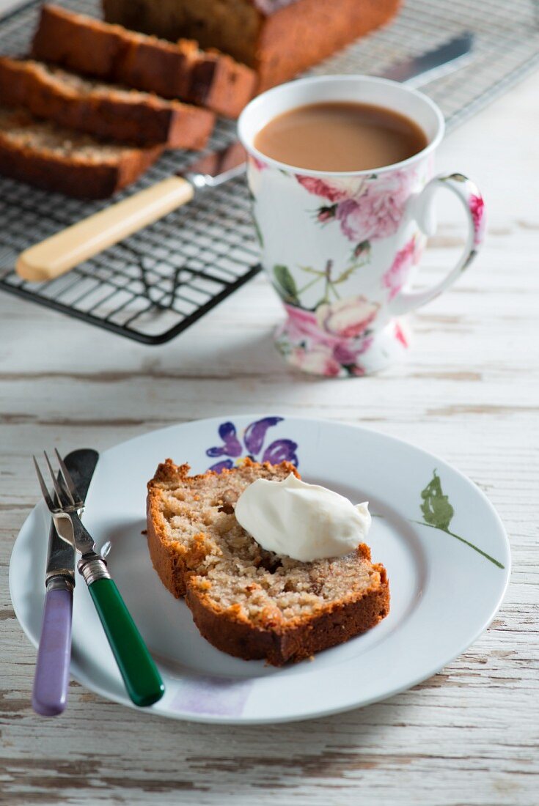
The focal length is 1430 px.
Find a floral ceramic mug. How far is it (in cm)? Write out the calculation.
Location: (349, 233)
Opposite edges: (349, 75), (349, 376)
Apparent span = 376 − 75 = 301 px
Actual span ≈ 14.2 cm
Distance from the camera = focal length × actual span ÷ apparent span = 1430 × 14.2 ÷ 301 = 67.5 cm
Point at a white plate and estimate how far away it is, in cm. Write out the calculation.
Location: (340, 673)
Opposite edges: (14, 593), (510, 560)
Apparent span = √((510 − 14)² + (593 − 560)²) = 497 px
Actual span ≈ 19.6 cm
Distance from the camera = focal length × actual span ÷ apparent span = 1430 × 19.6 ÷ 497 = 56.4 cm
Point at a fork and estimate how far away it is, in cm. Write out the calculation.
Location: (102, 589)
Opposite edges: (43, 451), (152, 703)
Apparent span = √((152 − 43)² + (703 − 451)²) = 275 px
Actual span ≈ 10.3 cm
Distance from the camera = focal length × actual span ÷ apparent span = 1430 × 10.3 ÷ 275 = 53.6 cm
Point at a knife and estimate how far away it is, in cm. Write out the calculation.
Location: (186, 185)
Opposite edges: (18, 272), (471, 39)
Apparent span = √((471 − 18)² + (272 − 39)²) = 509 px
Actual span ≈ 26.1 cm
Distance from the camera = focal length × actual span ÷ apparent span = 1430 × 26.1 ÷ 509 = 73.3 cm
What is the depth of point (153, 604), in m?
0.565
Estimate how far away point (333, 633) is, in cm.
54.2
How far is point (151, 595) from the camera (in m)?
0.570
